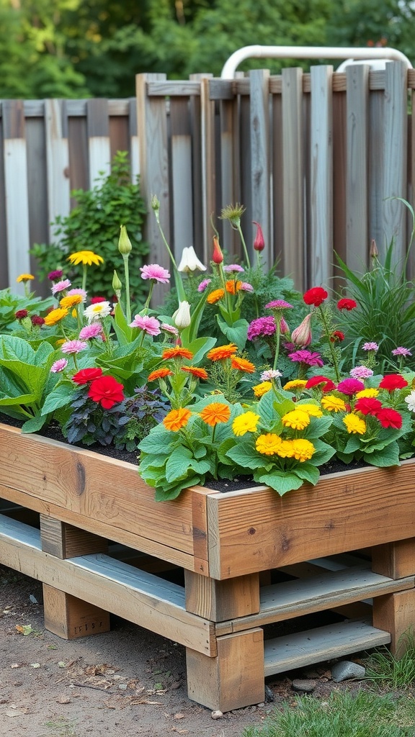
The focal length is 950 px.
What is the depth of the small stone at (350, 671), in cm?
289.3
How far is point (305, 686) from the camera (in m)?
2.834
